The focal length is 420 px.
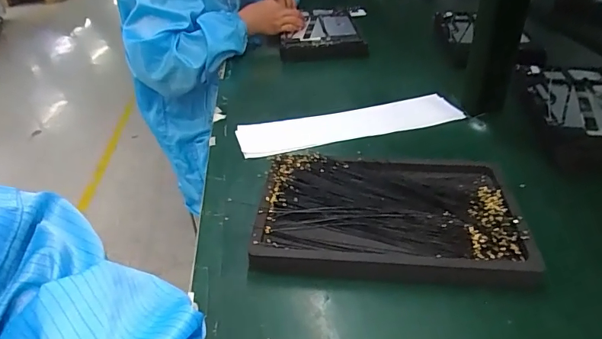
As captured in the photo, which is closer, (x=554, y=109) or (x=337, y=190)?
(x=337, y=190)

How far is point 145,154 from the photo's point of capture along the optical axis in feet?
7.068

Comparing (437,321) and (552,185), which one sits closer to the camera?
(437,321)

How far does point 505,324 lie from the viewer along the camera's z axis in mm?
322

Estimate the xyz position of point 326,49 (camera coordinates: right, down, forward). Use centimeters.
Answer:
(4.7, -22.0, 77.6)

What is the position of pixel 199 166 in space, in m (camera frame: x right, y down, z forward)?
(-0.244, -0.006, 1.018)

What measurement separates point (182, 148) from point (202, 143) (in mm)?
52

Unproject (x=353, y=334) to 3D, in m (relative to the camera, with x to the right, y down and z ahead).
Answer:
(0.040, 0.128, 0.328)

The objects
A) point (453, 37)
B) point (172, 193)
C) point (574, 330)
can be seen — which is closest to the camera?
point (574, 330)

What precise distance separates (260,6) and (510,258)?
661mm

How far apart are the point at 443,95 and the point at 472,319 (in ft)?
1.225

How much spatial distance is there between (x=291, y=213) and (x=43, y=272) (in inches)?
9.02

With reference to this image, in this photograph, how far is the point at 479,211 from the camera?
0.392 meters

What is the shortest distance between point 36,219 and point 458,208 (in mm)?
340

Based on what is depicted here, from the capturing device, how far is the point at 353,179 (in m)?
0.451

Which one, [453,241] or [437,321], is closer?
[437,321]

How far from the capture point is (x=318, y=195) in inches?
16.99

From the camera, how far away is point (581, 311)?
1.056 feet

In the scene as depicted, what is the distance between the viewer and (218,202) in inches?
18.01

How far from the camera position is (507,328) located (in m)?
0.319

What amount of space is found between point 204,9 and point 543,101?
0.611m

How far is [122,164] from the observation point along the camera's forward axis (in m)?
2.196

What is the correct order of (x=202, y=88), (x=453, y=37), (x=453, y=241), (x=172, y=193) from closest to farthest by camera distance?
(x=453, y=241)
(x=453, y=37)
(x=202, y=88)
(x=172, y=193)
